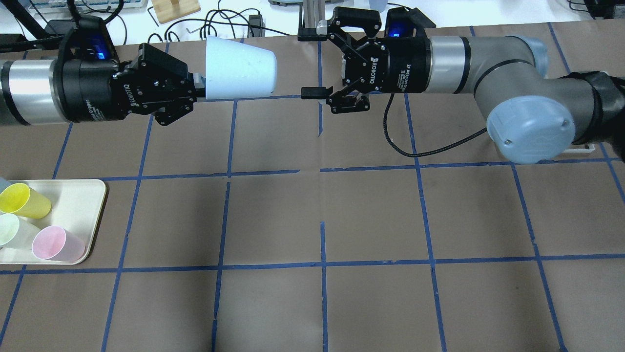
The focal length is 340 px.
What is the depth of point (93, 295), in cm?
78.0
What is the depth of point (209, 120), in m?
0.969
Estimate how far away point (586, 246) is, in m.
0.771
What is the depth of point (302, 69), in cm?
102.9
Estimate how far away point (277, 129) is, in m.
0.943
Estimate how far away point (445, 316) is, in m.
0.727
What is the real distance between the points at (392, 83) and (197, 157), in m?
0.632
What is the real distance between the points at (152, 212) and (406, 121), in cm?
70.8
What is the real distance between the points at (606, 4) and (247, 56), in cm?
127.6
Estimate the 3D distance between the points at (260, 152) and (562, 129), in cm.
69.0
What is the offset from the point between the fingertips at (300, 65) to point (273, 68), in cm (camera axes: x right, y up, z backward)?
-3.1, -2.2, 5.4
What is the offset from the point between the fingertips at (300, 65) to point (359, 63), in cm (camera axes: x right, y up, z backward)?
7.9, -0.6, 2.7
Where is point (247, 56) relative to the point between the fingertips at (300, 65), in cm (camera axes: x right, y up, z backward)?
-6.1, -1.0, 6.2
